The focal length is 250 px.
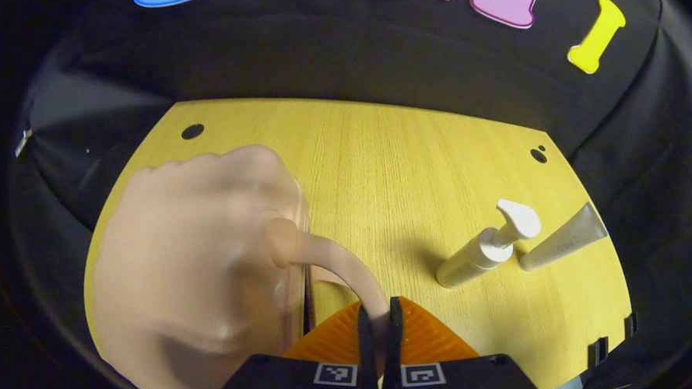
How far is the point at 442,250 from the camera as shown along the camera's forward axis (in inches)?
14.13

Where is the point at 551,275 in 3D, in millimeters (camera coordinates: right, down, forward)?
(367, 178, 325)

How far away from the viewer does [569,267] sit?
33.2cm

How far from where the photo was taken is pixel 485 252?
22.4 cm

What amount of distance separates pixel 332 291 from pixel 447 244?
0.20m

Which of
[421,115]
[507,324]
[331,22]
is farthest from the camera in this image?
[421,115]

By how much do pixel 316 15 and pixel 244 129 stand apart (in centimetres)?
28.9

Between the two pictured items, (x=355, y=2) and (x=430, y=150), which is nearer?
(x=355, y=2)

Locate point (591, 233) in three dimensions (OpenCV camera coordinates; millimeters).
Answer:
(311, 63, 203)

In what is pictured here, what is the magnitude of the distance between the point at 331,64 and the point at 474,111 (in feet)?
1.24

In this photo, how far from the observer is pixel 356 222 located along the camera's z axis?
1.242ft

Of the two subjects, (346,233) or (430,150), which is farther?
(430,150)

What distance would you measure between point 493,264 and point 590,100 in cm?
72.6

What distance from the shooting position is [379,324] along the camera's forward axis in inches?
4.44

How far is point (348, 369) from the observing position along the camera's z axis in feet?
0.22

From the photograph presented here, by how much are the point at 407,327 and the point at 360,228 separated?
0.27m

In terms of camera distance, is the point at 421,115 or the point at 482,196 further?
the point at 421,115

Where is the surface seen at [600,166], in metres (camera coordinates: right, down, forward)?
(0.916, -0.114, 0.554)

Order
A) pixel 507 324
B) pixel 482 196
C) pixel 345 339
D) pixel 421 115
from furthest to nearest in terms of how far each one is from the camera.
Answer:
pixel 421 115, pixel 482 196, pixel 507 324, pixel 345 339

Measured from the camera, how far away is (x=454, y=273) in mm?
284

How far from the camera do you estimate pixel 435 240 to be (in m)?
0.37

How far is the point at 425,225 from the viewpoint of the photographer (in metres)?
0.39

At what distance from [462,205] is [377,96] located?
0.33 meters
